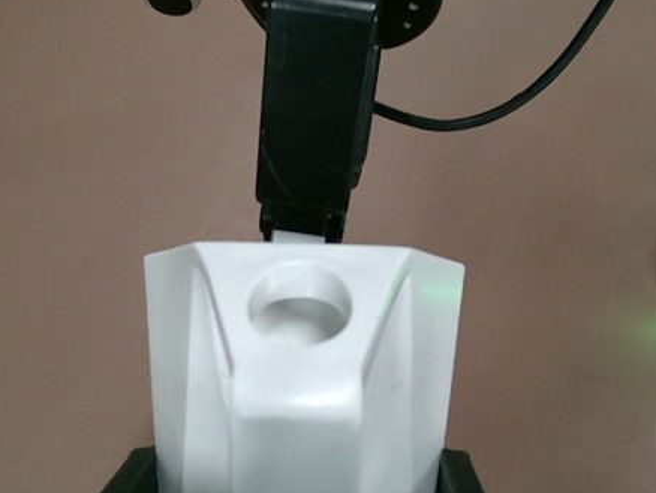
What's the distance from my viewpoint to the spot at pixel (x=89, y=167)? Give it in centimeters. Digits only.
68.3
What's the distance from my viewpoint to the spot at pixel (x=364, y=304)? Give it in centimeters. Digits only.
11.5
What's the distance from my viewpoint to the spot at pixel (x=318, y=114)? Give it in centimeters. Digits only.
20.6
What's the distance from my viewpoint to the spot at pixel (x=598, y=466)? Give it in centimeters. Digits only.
66.9
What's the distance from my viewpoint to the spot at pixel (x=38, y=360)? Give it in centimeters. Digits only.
60.2
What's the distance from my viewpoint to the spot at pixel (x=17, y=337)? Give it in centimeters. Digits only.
60.6
